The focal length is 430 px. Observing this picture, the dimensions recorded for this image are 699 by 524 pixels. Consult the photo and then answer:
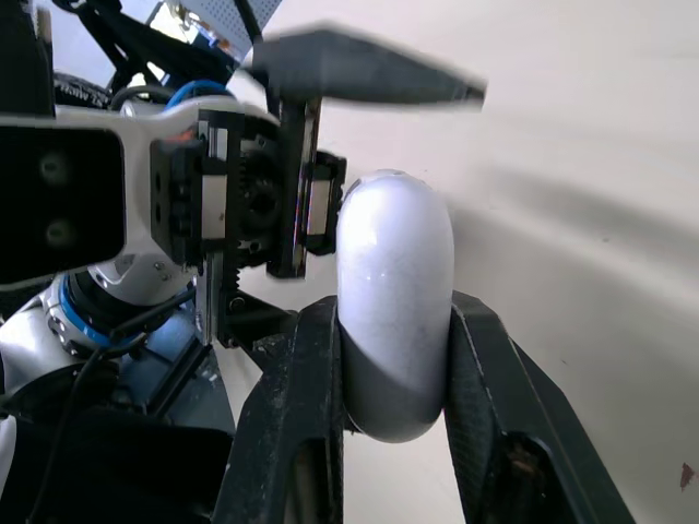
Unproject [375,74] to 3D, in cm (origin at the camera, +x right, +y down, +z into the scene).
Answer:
(0.6, -4.6, 10.4)

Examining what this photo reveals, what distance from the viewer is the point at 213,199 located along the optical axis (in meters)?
0.127

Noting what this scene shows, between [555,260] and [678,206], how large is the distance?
46 millimetres

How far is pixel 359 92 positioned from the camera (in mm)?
108

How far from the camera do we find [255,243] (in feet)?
0.486

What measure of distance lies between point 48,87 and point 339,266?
102mm

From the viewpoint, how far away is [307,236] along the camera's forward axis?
150 millimetres

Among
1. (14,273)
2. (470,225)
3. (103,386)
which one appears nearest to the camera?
(14,273)

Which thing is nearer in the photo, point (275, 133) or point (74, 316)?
point (275, 133)

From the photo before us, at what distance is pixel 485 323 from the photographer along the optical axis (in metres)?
0.074

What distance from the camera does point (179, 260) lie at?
0.431ft

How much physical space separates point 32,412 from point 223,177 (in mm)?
262

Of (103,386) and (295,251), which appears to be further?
(103,386)

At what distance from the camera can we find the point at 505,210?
205mm

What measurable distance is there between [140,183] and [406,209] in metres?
0.100

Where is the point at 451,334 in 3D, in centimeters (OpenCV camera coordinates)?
(1.8, 1.3, 7.9)

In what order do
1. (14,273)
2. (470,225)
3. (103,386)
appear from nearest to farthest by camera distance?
(14,273) < (470,225) < (103,386)

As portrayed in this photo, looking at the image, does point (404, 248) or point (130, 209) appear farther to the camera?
point (130, 209)

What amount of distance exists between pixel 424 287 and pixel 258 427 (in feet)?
0.111

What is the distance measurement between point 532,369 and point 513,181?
0.528 ft

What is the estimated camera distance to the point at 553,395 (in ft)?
0.206

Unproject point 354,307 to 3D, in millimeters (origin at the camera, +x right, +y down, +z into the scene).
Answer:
(0, 8, 74)

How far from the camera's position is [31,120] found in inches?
4.33
